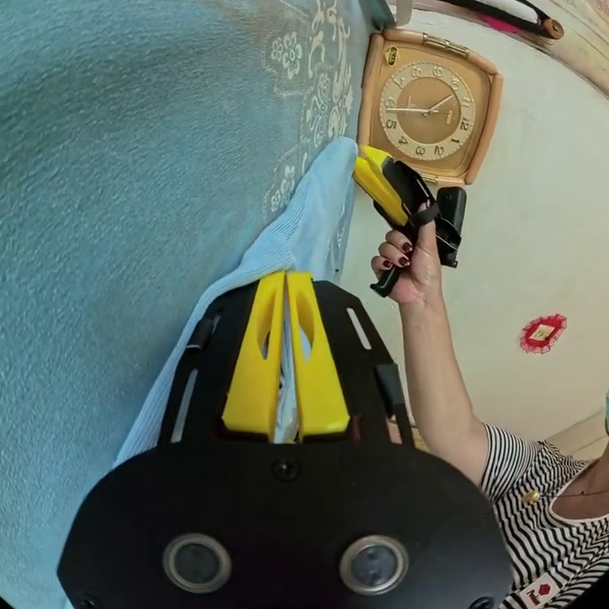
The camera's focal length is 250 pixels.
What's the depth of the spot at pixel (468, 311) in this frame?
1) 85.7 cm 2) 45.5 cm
1) 85.7 cm
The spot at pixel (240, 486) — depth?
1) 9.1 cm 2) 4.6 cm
2) 4.6 cm
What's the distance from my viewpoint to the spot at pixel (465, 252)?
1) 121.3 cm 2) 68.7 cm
2) 68.7 cm
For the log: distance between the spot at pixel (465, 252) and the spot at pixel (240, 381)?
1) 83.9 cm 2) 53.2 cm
1) 83.9 cm
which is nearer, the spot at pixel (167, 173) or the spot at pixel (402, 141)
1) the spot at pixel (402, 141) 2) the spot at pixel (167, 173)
2) the spot at pixel (167, 173)
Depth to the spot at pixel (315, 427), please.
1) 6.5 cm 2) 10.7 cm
1) 6.5 cm
